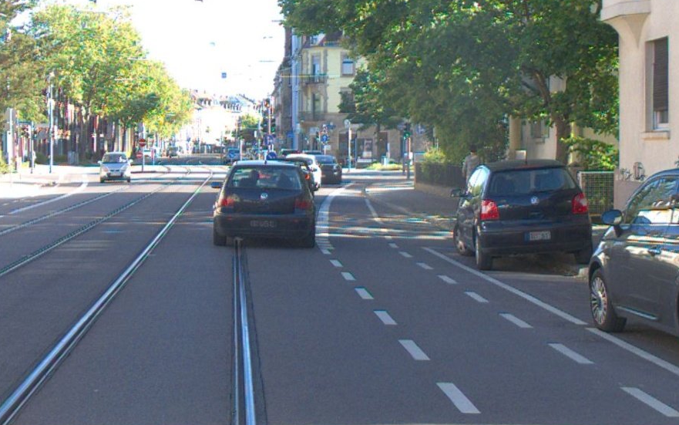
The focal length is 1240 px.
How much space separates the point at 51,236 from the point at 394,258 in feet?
24.0

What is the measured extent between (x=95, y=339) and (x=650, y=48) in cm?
1463

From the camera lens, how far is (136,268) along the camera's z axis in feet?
55.1

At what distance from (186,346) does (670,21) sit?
13.7m

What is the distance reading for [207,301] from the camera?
1284cm

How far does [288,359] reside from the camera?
939 centimetres

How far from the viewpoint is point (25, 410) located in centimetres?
772

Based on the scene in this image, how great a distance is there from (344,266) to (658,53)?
8.03 metres

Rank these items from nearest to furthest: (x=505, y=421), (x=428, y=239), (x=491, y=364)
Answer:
(x=505, y=421), (x=491, y=364), (x=428, y=239)

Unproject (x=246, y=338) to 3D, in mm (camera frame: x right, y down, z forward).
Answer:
(-807, 1031, 10727)

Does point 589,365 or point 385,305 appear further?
point 385,305

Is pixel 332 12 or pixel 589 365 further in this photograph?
pixel 332 12

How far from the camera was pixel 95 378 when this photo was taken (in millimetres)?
8539

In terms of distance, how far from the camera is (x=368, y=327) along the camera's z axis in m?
11.3

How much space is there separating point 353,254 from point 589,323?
7688 millimetres

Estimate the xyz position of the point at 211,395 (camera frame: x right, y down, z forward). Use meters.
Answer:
(-0.82, 1.11, 7.95)

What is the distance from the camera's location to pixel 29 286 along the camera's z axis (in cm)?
1435

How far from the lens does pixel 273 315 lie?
1187cm

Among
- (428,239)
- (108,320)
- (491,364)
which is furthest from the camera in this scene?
(428,239)

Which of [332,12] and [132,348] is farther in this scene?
[332,12]

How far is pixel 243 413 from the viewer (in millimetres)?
7534

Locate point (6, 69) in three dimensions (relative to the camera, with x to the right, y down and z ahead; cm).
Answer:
(-1813, -739, 6672)

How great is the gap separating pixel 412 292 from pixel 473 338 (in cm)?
335
